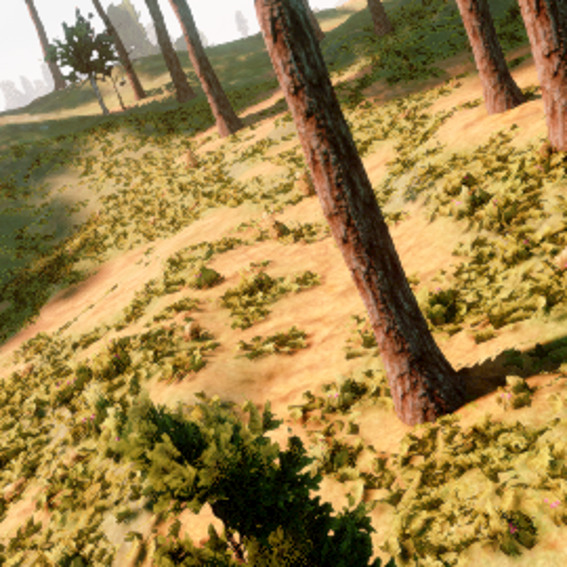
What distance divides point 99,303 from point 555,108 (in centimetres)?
1162

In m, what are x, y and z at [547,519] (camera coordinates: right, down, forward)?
(2.22, 1.98, 5.85)

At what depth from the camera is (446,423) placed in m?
7.81

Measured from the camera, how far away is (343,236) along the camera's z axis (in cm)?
748

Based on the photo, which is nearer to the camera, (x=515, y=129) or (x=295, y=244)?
(x=515, y=129)

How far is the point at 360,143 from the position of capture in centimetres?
2043

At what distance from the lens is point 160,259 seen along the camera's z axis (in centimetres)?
1836

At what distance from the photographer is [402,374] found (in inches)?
314

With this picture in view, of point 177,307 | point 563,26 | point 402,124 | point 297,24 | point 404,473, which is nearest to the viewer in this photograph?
point 297,24

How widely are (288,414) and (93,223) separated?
20827 millimetres

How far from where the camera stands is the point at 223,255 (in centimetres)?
1634

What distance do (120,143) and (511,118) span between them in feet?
75.6

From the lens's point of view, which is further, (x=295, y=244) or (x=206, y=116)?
(x=206, y=116)

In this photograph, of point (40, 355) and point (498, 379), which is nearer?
point (498, 379)

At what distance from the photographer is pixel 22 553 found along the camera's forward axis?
944cm

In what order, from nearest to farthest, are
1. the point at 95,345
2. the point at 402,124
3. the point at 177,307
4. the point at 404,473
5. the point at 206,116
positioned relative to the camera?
the point at 404,473 → the point at 177,307 → the point at 95,345 → the point at 402,124 → the point at 206,116

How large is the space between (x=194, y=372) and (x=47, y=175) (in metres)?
25.1

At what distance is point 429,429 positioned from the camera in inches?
307

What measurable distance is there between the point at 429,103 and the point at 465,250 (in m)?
9.97

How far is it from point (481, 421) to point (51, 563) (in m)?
5.89

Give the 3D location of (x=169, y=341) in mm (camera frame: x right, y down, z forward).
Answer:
(-2106, 1025, 12277)

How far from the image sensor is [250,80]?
40.5 meters

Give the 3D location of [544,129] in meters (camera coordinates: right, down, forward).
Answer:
(5.11, -3.06, 13.19)
